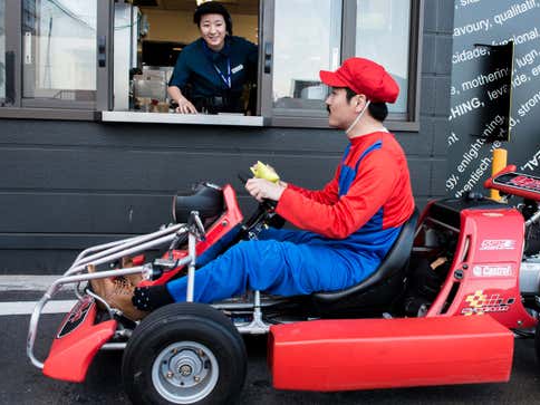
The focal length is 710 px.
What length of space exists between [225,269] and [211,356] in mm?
447

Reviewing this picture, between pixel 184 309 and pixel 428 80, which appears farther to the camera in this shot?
pixel 428 80

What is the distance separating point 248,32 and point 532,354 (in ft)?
20.4

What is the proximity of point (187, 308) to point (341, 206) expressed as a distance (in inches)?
34.2

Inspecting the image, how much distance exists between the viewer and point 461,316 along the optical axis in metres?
3.29

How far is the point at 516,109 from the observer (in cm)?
732

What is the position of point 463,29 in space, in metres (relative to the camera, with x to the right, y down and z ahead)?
(1.96, -1.75, 7.15)

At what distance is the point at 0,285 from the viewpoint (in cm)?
541

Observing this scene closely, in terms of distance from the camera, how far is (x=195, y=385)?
119 inches

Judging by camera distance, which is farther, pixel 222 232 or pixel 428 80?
pixel 428 80

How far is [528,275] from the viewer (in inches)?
144

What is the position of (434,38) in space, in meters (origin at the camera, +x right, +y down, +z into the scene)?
(1.45, -1.44, 6.22)

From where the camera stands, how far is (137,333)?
9.52 feet

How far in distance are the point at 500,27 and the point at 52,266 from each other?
4900 millimetres

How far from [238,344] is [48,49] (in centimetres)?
403

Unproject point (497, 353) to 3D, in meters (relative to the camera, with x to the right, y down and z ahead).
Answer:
(0.99, 0.66, 3.06)

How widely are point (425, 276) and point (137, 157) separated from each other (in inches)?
123

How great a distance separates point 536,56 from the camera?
24.0ft

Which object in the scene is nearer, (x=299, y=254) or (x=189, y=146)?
(x=299, y=254)

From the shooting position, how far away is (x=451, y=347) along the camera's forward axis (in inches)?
119

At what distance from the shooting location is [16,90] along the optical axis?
5838 millimetres
